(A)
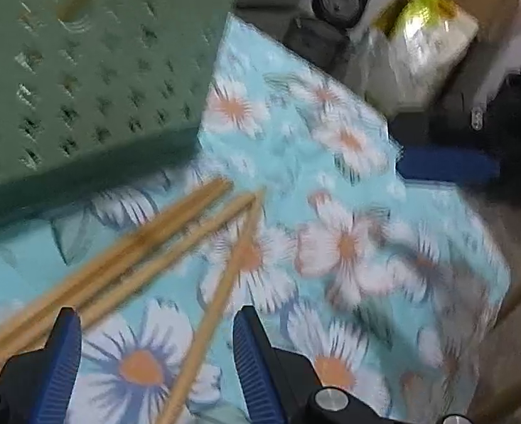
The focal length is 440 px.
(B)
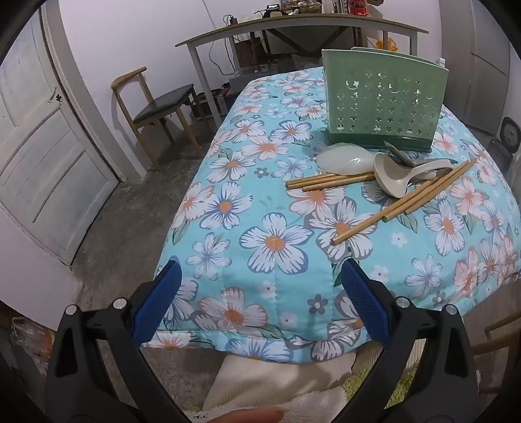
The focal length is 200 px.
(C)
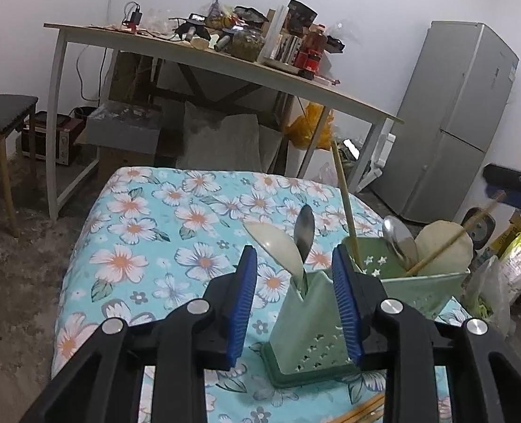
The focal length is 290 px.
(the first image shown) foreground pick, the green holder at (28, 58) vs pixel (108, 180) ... the green holder at (28, 58)
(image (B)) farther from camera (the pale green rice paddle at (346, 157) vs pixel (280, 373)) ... the pale green rice paddle at (346, 157)
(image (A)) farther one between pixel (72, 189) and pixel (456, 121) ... pixel (72, 189)
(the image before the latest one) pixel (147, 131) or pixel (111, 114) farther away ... pixel (147, 131)
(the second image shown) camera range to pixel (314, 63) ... 1065 mm
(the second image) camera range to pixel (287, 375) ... 140 mm
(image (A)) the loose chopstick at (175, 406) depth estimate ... 148 mm
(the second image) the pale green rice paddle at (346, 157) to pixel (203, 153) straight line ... 1166 mm
